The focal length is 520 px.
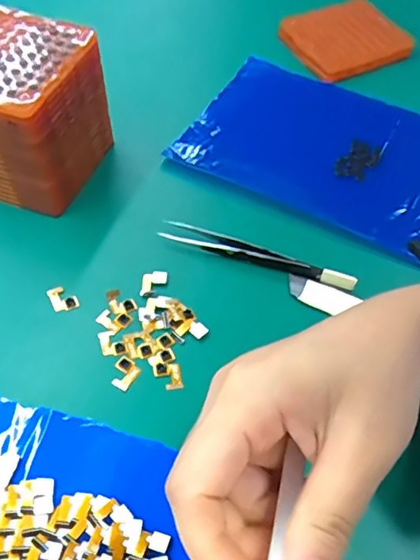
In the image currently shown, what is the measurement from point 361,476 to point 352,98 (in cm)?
36.0

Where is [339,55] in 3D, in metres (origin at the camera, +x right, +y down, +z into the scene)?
(0.110, -0.186, 0.470)

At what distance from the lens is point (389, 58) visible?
0.472 m

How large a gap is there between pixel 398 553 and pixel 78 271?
245 mm

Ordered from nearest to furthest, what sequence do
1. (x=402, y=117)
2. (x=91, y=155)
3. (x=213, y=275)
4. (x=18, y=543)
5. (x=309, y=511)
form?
(x=309, y=511)
(x=18, y=543)
(x=213, y=275)
(x=91, y=155)
(x=402, y=117)

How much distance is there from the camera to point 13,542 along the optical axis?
0.232 m

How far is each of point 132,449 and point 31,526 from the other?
0.198 feet

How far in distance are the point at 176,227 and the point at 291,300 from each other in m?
0.092

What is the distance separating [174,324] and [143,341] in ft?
0.069

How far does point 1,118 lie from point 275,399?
0.243 m

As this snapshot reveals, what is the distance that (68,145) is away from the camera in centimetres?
34.8

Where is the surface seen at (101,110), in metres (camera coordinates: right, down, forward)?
(-0.075, -0.114, 0.381)

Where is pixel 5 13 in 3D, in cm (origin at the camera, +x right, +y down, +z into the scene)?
(-13.0, -16.6, 36.3)

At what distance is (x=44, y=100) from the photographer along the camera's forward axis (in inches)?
12.54

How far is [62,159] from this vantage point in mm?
346

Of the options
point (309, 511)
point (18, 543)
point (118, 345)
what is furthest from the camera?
point (118, 345)

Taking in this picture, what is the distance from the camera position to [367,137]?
0.410 metres

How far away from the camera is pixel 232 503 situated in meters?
0.177

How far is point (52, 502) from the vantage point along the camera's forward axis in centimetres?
24.5

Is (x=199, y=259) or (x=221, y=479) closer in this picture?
(x=221, y=479)

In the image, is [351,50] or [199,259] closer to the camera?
[199,259]

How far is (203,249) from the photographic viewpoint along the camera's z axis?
0.343 meters
